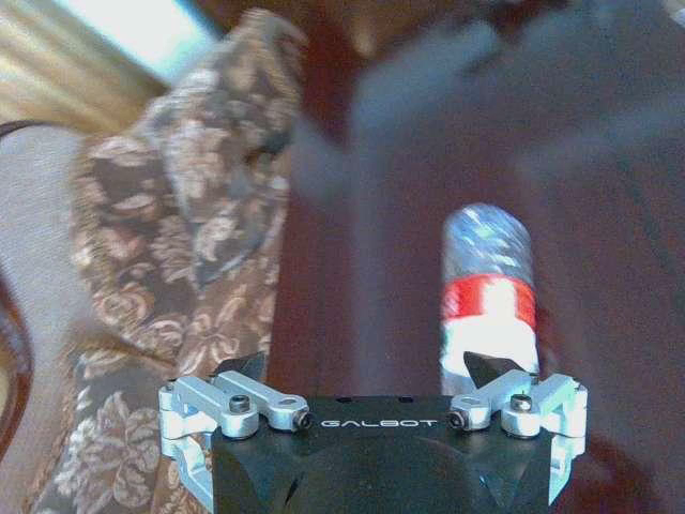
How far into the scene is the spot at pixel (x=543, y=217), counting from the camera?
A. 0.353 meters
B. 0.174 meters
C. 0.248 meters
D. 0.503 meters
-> A.
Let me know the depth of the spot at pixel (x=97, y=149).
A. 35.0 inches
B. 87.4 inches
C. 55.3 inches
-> C.
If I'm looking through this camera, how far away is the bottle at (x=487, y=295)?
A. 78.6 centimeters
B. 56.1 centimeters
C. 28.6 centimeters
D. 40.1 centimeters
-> C.
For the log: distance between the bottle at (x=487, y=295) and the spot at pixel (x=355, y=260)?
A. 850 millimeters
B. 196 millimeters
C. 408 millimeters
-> B.
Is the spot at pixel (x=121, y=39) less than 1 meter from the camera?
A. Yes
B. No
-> B.
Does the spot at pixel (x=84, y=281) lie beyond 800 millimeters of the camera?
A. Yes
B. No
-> A.
